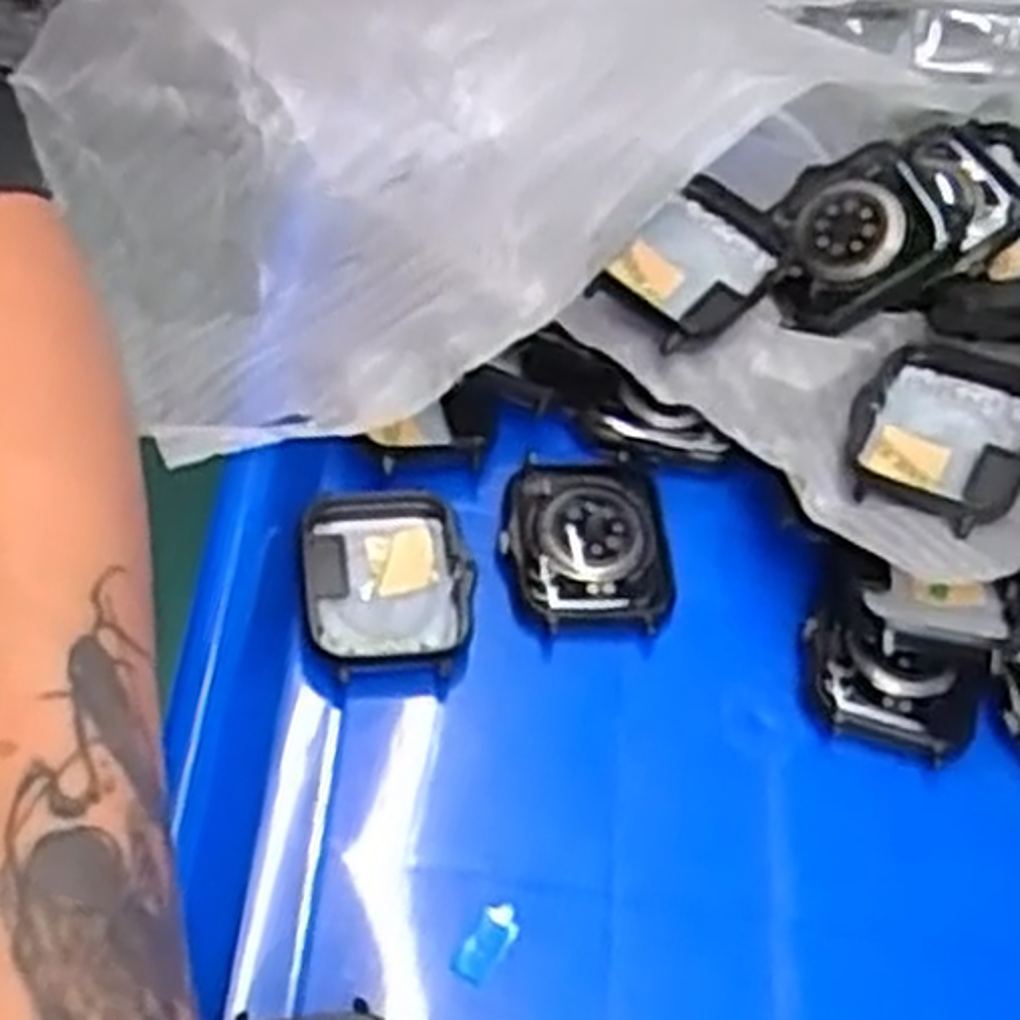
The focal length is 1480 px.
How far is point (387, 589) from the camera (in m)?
0.335
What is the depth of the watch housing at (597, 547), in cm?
34.9
